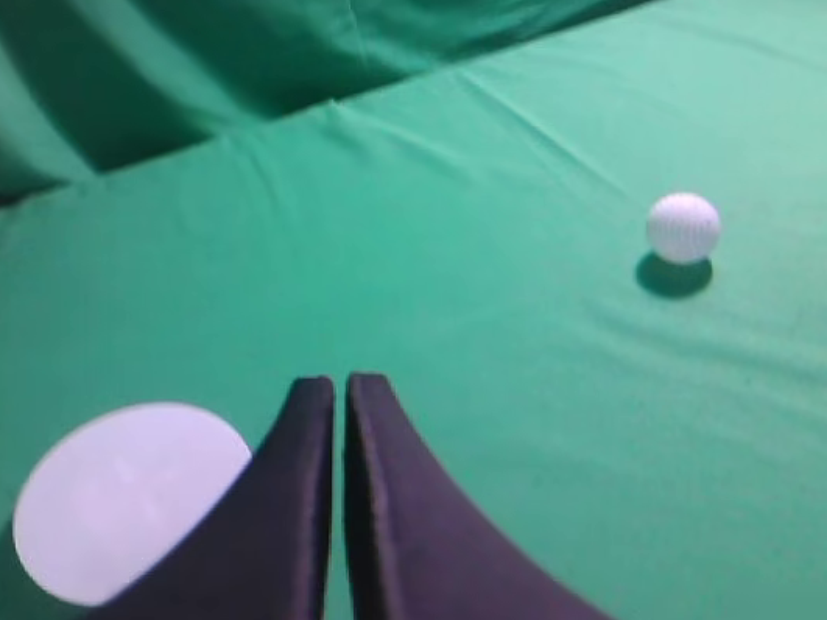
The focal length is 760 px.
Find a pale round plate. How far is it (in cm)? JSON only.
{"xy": [128, 500], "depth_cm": 38.6}
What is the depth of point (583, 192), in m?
0.549
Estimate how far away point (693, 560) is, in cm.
31.3
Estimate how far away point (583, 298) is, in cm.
45.6
